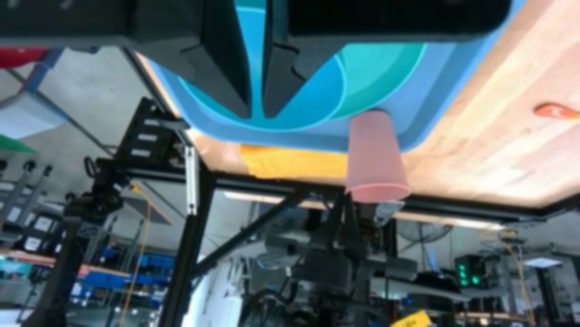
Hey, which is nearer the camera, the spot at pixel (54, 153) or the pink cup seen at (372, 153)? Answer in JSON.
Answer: {"value": "pink cup seen at (372, 153)"}
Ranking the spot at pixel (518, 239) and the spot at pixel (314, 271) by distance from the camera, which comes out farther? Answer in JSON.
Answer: {"value": "spot at pixel (518, 239)"}
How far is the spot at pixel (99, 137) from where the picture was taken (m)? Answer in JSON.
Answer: {"value_m": 2.51}
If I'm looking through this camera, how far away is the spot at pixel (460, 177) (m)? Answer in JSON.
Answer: {"value_m": 0.54}
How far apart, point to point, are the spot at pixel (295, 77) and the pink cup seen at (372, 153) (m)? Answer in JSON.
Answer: {"value_m": 0.31}
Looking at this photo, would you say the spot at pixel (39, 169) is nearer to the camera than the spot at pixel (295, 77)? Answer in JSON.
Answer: {"value": false}
